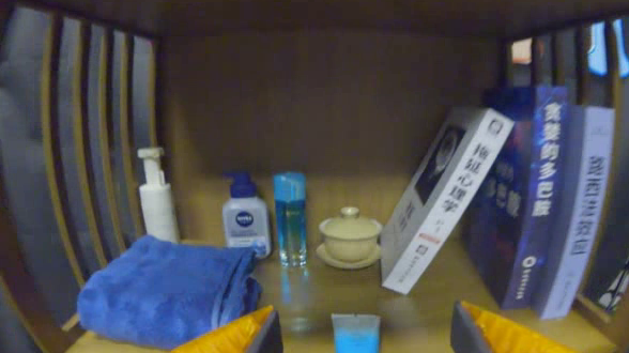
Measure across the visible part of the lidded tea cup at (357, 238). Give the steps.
Real size ≈ 7.0 cm
Edge pixels: (321, 237), (378, 239)
Apparent size = √((378 - 321)² + (239 - 237)²) = 57 px
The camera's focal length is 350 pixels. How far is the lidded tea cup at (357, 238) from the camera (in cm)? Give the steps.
Distance = focal length · real size / apparent size = 350 · 7.0 / 57 = 43.0 cm
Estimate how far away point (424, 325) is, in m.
0.318
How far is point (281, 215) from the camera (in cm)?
42.5
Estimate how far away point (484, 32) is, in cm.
42.8
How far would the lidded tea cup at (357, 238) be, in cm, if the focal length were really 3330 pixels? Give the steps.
Distance = focal length · real size / apparent size = 3330 · 7.0 / 57 = 408.9 cm
